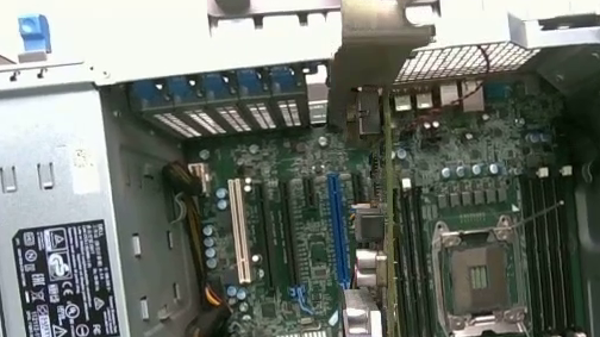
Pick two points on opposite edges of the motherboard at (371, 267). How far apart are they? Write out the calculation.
Physical size ~ 31.5 cm
Edge pixels: (211, 281), (576, 250)
Size in pixels = sqrt((576 - 211)**2 + (281 - 250)**2) = 366 px
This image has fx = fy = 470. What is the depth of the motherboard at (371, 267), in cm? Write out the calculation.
Distance from the camera = focal length * physical size / size in pixels = 470 * 31.5 / 366 = 40.5 cm
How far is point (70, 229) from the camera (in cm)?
25.1
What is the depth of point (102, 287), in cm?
25.3
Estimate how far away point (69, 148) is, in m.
0.250
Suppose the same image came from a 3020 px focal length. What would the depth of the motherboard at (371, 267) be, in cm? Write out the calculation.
Distance from the camera = focal length * physical size / size in pixels = 3020 * 31.5 / 366 = 259.9 cm
